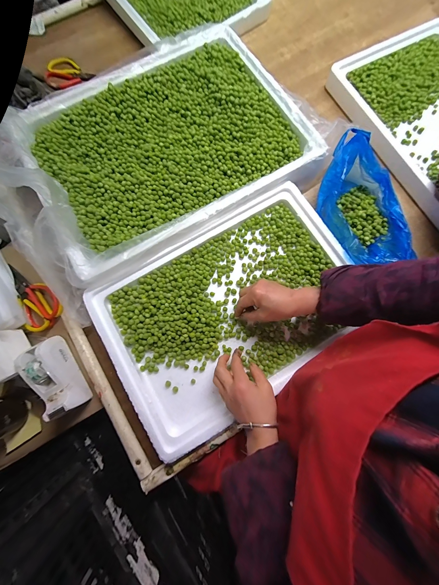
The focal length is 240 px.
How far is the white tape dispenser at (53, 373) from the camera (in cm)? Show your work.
Endpoints: (35, 345), (70, 410)
True size ~ 13.4 cm
Size in the image = sqrt((70 - 35)**2 + (410 - 345)**2) = 74 px
Depth = focal length * true size / size in the image = 240 * 13.4 / 74 = 43.5 cm
